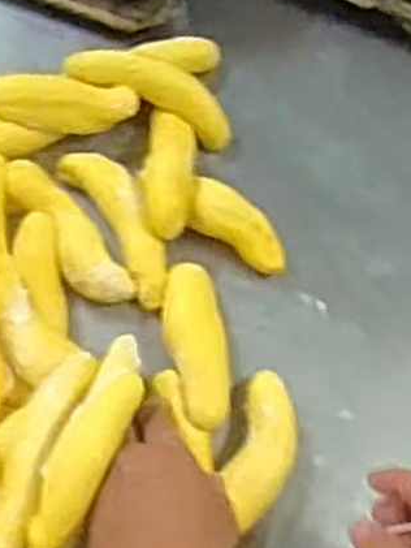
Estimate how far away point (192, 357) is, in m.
0.622
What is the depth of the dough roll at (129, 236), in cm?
66.4
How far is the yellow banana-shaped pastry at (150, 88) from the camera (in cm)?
69.5
